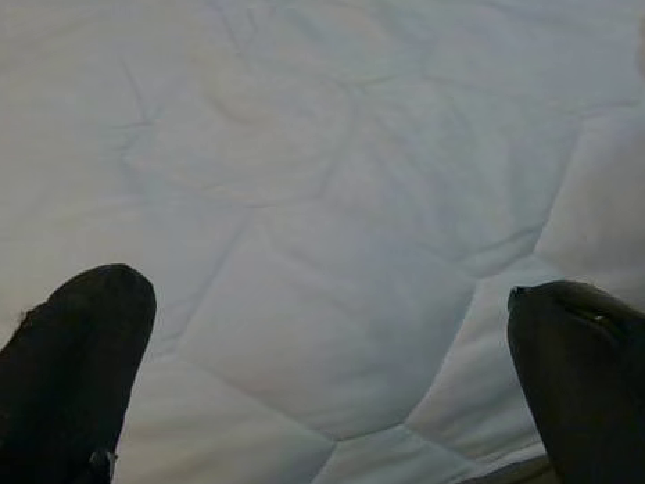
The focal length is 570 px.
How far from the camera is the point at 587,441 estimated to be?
0.08 metres

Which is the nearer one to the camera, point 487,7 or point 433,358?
point 433,358

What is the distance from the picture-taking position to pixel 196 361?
25.9cm

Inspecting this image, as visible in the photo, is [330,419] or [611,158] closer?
[330,419]

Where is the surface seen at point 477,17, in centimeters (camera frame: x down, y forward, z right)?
(-14.4, 37.4, 9.9)

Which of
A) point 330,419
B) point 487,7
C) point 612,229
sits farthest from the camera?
point 487,7

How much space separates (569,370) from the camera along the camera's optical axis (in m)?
0.08

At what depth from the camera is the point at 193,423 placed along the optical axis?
25.4 centimetres

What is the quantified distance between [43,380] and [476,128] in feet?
0.97

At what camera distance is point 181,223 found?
0.955 feet

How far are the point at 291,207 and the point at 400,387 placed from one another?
106mm

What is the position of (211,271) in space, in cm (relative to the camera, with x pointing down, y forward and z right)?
(1.5, 27.7, -5.5)

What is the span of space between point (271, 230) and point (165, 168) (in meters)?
0.08

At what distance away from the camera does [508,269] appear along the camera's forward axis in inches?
11.67

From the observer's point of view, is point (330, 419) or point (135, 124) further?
point (135, 124)

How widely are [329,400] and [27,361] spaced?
0.712ft

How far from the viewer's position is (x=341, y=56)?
0.36 meters

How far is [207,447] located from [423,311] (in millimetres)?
122

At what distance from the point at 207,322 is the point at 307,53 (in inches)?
7.60

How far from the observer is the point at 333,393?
27.0 cm

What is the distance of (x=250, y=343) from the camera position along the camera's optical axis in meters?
0.26

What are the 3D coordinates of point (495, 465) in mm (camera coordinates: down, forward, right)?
(127, 325, 98)

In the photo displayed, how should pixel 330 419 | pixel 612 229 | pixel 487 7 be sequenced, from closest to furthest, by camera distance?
pixel 330 419 < pixel 612 229 < pixel 487 7
